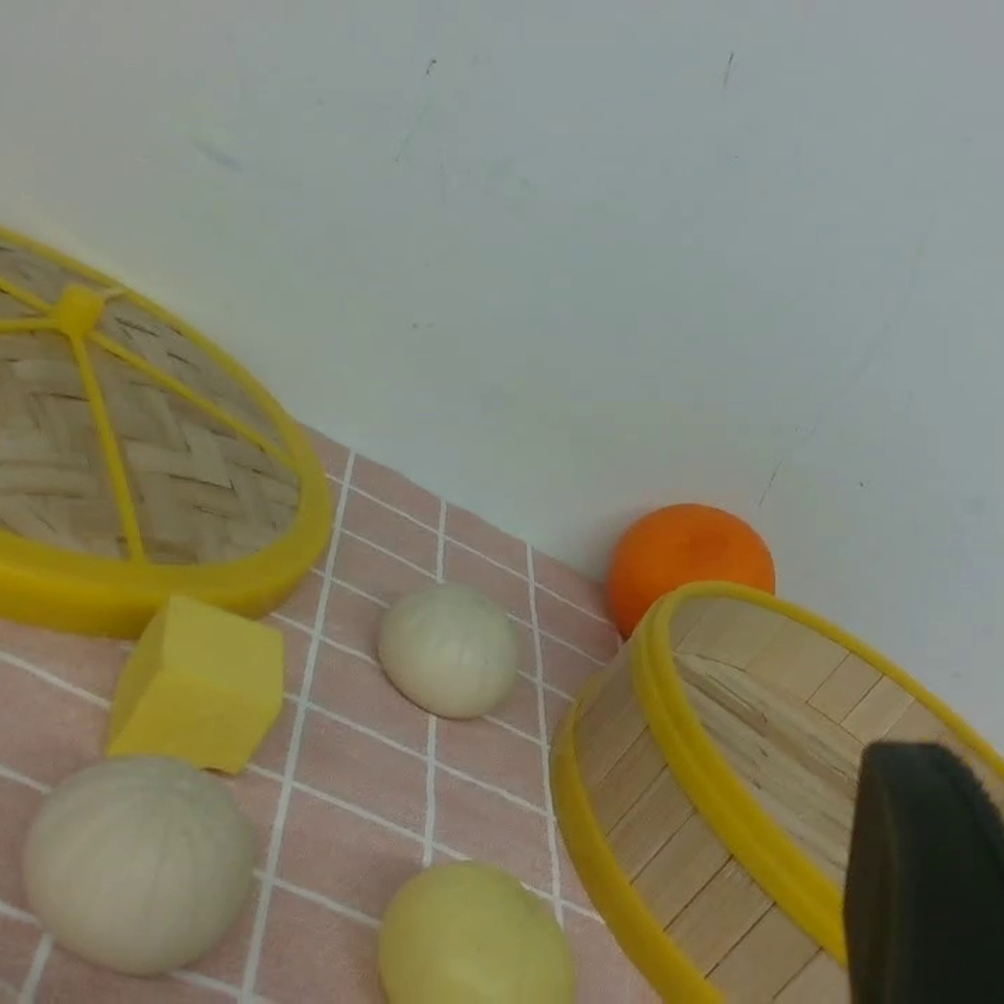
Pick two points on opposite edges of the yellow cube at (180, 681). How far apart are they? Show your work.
Actual size ≈ 4.9 cm
Endpoints: (121, 672), (283, 698)
Apparent size = sqrt((283 - 121)^2 + (698 - 672)^2) = 164 px
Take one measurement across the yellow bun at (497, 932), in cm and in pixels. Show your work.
Actual size ≈ 5.0 cm
Endpoints: (379, 932), (562, 932)
Apparent size = 562 - 379 = 183 px
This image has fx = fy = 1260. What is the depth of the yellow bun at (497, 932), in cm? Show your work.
Depth = focal length * actual size / apparent size = 1260 * 5.0 / 183 = 34.4 cm
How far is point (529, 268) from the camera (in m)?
0.55
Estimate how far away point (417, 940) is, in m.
0.33
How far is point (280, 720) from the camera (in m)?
0.41
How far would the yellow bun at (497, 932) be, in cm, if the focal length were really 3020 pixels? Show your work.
Depth = focal length * actual size / apparent size = 3020 * 5.0 / 183 = 82.5 cm
